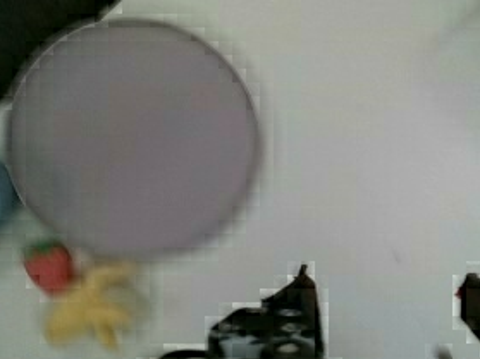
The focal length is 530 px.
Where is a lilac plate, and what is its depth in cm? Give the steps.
Position in the image: (129, 136)
Opposite edges: (7, 125), (260, 151)
Size in the image = sqrt((260 - 7)**2 + (151 - 125)**2) = 254 px
True size ~ 24.6 cm
Distance from the camera = focal length * true size / size in the image = 530 * 24.6 / 254 = 51.3 cm
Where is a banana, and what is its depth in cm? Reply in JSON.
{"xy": [92, 304], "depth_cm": 52.7}
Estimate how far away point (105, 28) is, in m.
0.51
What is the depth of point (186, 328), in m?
0.54
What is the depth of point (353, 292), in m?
0.55
